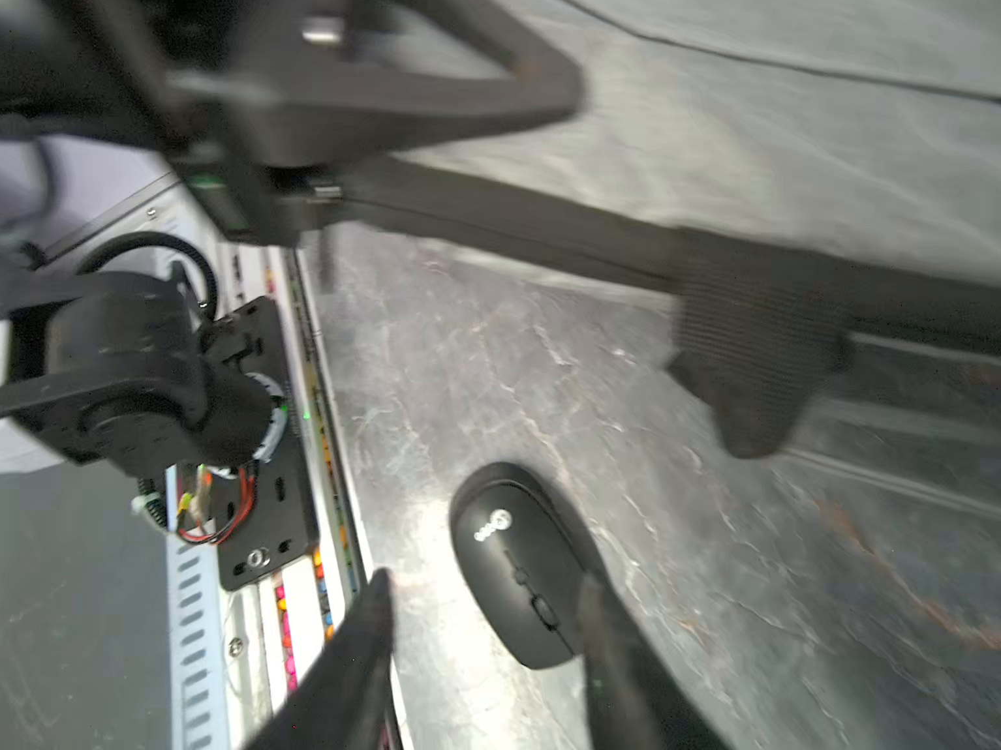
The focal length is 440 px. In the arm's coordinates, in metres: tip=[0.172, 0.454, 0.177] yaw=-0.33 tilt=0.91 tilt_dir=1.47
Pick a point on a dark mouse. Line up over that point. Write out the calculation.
Dark mouse: at (520, 563)
Going straight down, the gripper lands at: (558, 579)
Gap right in the image ≈ -0.018 m
Gap up in the image ≈ 0.006 m
Image right, in the arm's axes = (cos(yaw), sin(yaw)) = (cos(-0.33), sin(-0.33)) = (0.946, -0.324)
Image up, in the arm's axes = (-sin(yaw), cos(yaw)) = (0.324, 0.946)
Move = gap right × image right + gap up × image up = -0.018 × (0.946, -0.324) + 0.006 × (0.324, 0.946) = (-0.015, 0.012) m
Goal = tip + move = (0.172, 0.454) + (-0.015, 0.012) = (0.157, 0.466) m
Distance to move = √((-0.015)² + 0.012²) = 0.019 m
Lined up to begin with (within 0.02 m)? 0.019 < 0.02, so yes
